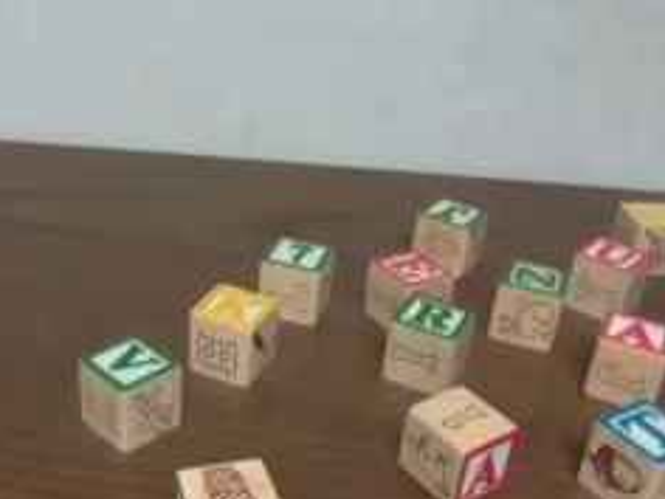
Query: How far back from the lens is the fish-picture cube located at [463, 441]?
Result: 0.329 m.
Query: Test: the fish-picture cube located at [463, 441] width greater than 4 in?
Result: No.
